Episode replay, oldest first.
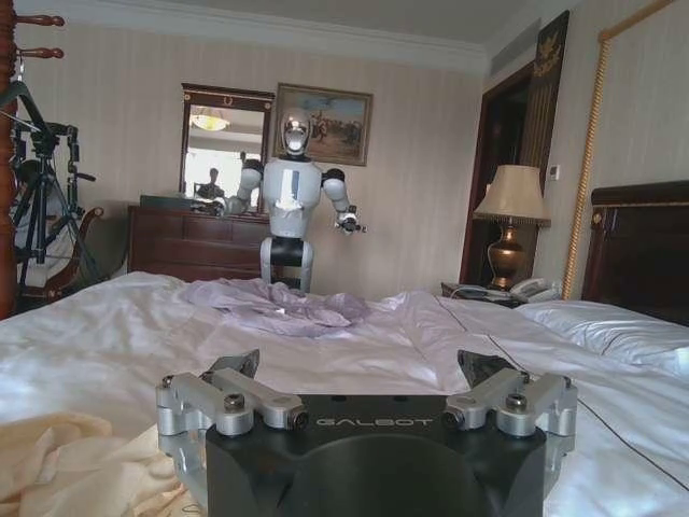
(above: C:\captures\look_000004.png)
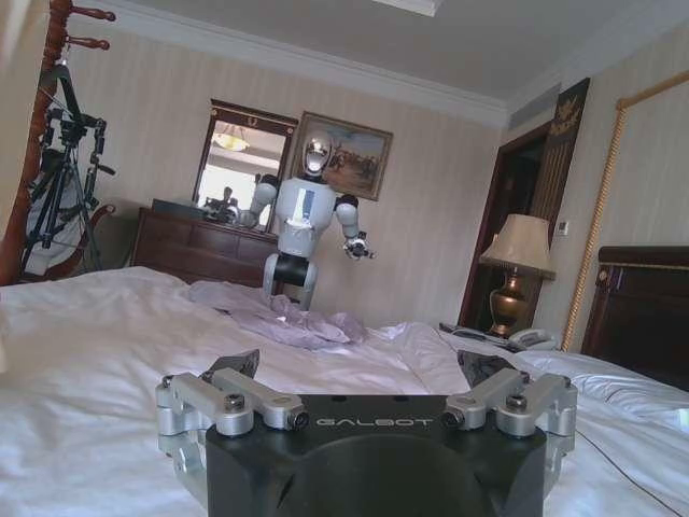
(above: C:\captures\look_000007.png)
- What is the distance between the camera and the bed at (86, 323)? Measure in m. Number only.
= 0.85
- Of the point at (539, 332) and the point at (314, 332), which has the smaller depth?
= point at (314, 332)
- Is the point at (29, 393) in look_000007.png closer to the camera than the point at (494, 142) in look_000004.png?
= yes
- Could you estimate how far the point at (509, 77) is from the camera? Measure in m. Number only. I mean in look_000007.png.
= 3.27
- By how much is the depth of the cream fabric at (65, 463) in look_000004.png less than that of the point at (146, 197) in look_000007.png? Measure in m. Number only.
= 3.10
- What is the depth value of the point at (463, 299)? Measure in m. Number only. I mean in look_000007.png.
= 3.76
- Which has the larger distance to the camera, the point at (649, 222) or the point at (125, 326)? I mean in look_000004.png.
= point at (649, 222)
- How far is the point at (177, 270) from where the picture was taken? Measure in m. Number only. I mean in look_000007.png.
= 3.14
